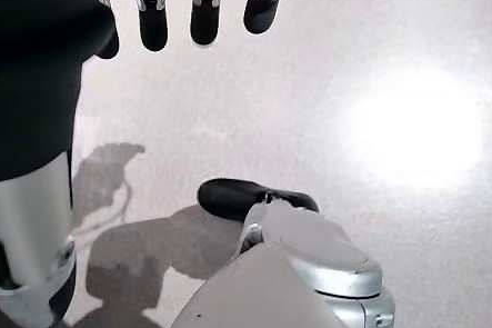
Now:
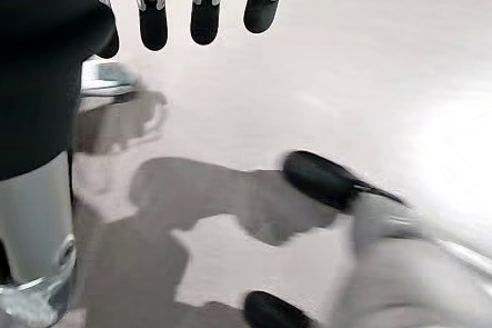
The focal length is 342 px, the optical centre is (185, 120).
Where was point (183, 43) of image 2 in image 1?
[81, 109]
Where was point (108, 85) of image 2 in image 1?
hidden
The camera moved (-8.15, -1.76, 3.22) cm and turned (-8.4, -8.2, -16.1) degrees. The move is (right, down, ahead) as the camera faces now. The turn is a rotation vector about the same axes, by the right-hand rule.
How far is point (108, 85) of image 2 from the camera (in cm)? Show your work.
Match in image 1: hidden, so can't triangulate
Estimated depth ≈ 64.6 cm
